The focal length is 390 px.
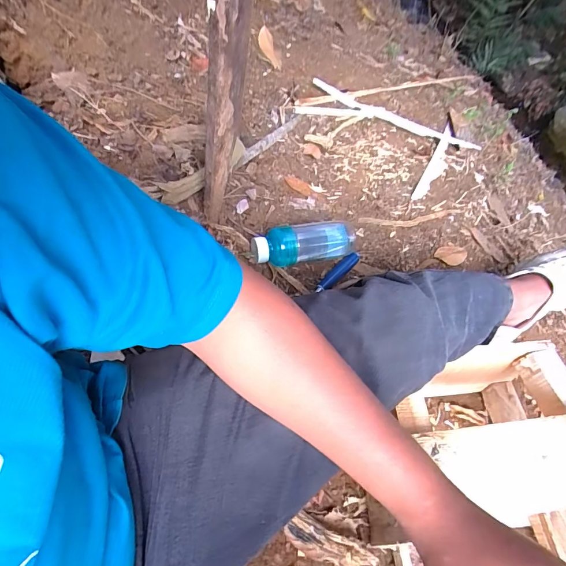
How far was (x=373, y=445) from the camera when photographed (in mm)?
266

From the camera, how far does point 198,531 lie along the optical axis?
0.971 feet

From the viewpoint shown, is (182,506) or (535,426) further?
(535,426)

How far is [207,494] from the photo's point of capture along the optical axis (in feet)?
1.016

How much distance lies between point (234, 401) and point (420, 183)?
0.870 metres

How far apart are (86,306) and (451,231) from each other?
90.3 centimetres

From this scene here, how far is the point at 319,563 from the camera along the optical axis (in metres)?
0.509

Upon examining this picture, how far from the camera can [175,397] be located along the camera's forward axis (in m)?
0.348

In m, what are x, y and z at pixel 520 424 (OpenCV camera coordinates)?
(0.272, 0.162, 0.442)

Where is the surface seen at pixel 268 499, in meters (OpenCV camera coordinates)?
(-0.013, 0.185, 0.330)

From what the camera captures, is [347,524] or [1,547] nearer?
[1,547]

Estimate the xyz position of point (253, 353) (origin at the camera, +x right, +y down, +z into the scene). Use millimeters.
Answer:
(-21, 51, 279)

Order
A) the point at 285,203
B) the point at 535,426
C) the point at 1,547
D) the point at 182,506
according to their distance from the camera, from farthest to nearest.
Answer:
the point at 285,203 → the point at 535,426 → the point at 182,506 → the point at 1,547

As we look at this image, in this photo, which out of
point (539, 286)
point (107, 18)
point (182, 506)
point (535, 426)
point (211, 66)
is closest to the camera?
point (182, 506)

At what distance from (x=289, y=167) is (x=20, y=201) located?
0.837m

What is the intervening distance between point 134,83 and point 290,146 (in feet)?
1.311

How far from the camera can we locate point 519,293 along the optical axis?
66.6 cm

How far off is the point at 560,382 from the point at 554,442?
112 mm

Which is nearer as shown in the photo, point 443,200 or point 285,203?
point 285,203

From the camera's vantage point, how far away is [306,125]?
3.592 ft

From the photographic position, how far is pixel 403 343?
0.376 m

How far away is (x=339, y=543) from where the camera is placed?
498 millimetres

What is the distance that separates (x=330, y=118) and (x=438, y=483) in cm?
108.7
